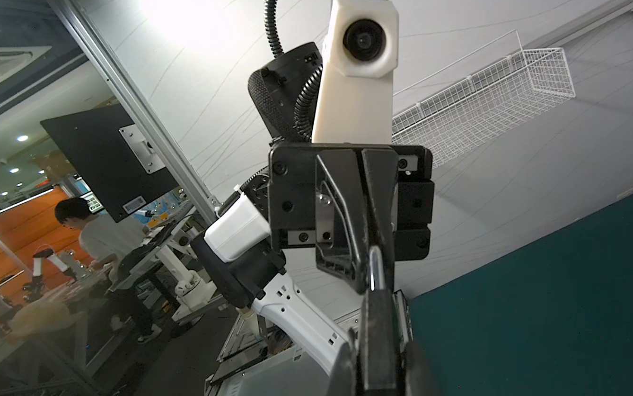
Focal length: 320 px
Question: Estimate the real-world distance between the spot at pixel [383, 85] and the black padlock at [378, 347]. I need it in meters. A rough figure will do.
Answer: 0.13 meters.

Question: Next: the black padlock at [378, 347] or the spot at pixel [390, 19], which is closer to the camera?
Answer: The black padlock at [378, 347].

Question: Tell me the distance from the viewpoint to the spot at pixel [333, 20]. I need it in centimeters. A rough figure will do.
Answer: 15 centimeters.

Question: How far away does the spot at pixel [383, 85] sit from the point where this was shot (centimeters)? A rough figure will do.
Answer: 17 centimeters.

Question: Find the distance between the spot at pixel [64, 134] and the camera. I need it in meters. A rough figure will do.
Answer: 0.74 meters.

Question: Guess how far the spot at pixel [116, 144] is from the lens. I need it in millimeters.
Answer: 823 millimeters.

